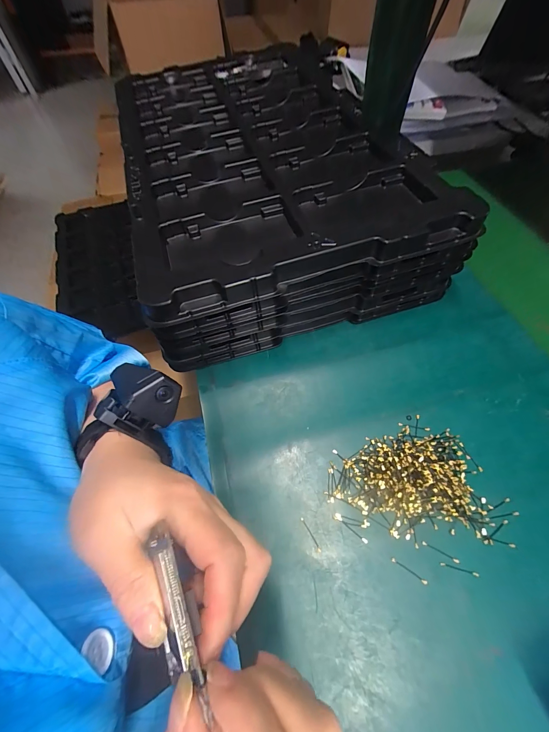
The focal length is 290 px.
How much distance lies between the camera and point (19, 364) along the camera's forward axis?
0.175 metres

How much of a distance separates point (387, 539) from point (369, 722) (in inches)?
4.04

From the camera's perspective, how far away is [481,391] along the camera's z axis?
287 millimetres

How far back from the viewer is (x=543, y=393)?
284 mm

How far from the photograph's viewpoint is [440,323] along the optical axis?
33.1 cm

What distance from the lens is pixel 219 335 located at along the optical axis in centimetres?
29.0

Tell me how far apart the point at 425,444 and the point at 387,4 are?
1.644 feet

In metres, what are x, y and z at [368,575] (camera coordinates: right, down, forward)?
(0.071, 0.157, 0.220)

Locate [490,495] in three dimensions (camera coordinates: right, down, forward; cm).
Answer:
(17.8, 10.7, 24.1)

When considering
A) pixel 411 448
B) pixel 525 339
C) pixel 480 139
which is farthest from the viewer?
pixel 480 139

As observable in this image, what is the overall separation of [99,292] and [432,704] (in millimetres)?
893

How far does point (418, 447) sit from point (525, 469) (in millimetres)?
88

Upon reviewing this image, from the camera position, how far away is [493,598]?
0.209m

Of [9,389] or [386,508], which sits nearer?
[9,389]

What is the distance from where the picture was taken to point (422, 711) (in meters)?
0.185

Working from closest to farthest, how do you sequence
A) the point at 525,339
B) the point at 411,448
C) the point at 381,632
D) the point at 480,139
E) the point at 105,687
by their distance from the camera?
1. the point at 105,687
2. the point at 381,632
3. the point at 411,448
4. the point at 525,339
5. the point at 480,139

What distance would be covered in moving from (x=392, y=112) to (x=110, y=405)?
531 millimetres

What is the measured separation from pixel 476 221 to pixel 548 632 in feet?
1.064

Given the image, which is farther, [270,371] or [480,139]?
[480,139]

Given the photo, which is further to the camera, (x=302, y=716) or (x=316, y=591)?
(x=316, y=591)

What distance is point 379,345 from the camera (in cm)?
32.1

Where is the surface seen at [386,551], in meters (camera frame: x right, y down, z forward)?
(0.087, 0.143, 0.226)

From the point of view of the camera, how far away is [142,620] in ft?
0.409
